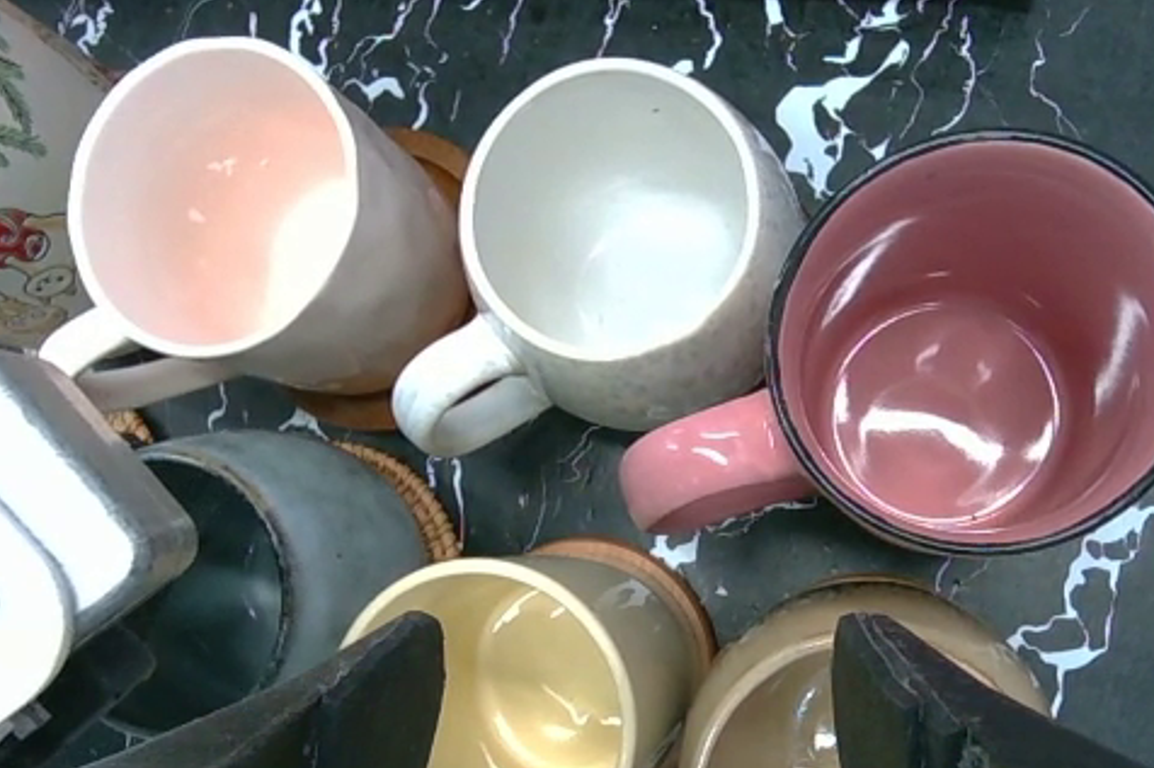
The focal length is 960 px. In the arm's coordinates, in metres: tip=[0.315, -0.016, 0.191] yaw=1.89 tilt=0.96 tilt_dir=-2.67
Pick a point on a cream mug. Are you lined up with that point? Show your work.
Cream mug: at (258, 236)
Where the gripper would land if lowered vertically: (758, 606)
Gap right in the image ≈ -0.156 m
Gap up in the image ≈ 0.120 m
Image right, in the arm's axes = (cos(yaw), sin(yaw)) = (cos(1.89), sin(1.89)) = (-0.314, 0.949)
Image up, in the arm's axes = (-sin(yaw), cos(yaw)) = (-0.949, -0.314)
Move = gap right * image right + gap up * image up = -0.156 * (-0.314, 0.949) + 0.120 * (-0.949, -0.314) = (-0.065, -0.186) m
Goal = tip + move = (0.315, -0.016) + (-0.065, -0.186) = (0.250, -0.202) m
Length of the move = sqrt((-0.065)^2 + (-0.186)^2) = 0.197 m
Lined up (within 0.02 m)? 0.197 >= 0.02, so no
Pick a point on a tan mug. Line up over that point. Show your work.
Tan mug: at (549, 720)
Where the gripper would land if lowered vertically: (758, 606)
Gap right in the image ≈ -0.069 m
Gap up in the image ≈ -0.038 m
Image right, in the arm's axes = (cos(yaw), sin(yaw)) = (cos(1.89), sin(1.89)) = (-0.314, 0.949)
Image up, in the arm's axes = (-sin(yaw), cos(yaw)) = (-0.949, -0.314)
Move = gap right * image right + gap up * image up = -0.069 * (-0.314, 0.949) + (-0.038) * (-0.949, -0.314) = (0.058, -0.054) m
Goal = tip + move = (0.315, -0.016) + (0.058, -0.054) = (0.373, -0.070) m
Length of the move = sqrt(0.058^2 + (-0.054)^2) = 0.079 m
Already lined up (within 0.02 m)? 0.079 >= 0.02, so no
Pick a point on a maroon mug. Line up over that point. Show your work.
Maroon mug: at (990, 337)
Where the gripper would land if lowered vertically: (758, 606)
Gap right in the image ≈ 0.075 m
Gap up in the image ≈ 0.085 m
Image right, in the arm's axes = (cos(yaw), sin(yaw)) = (cos(1.89), sin(1.89)) = (-0.314, 0.949)
Image up, in the arm's axes = (-sin(yaw), cos(yaw)) = (-0.949, -0.314)
Move = gap right * image right + gap up * image up = 0.075 * (-0.314, 0.949) + 0.085 * (-0.949, -0.314) = (-0.104, 0.044) m
Goal = tip + move = (0.315, -0.016) + (-0.104, 0.044) = (0.211, 0.028) m
Length of the move = sqrt((-0.104)^2 + 0.044^2) = 0.113 m
Already lined up (within 0.02 m)? 0.113 >= 0.02, so no
